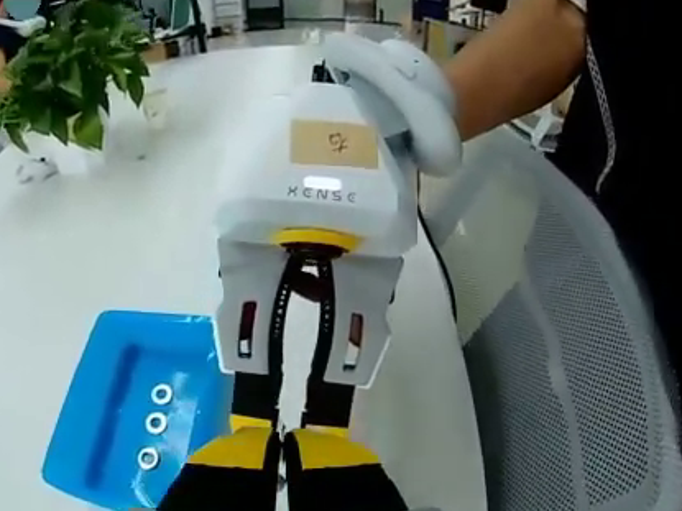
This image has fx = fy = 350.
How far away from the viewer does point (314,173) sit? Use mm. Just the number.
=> 95
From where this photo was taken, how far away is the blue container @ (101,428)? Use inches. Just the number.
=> 8.5
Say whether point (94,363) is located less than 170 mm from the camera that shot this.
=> No.
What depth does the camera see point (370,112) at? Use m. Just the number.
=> 0.103
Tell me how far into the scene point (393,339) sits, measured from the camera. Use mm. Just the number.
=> 325
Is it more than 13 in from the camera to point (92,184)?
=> Yes.
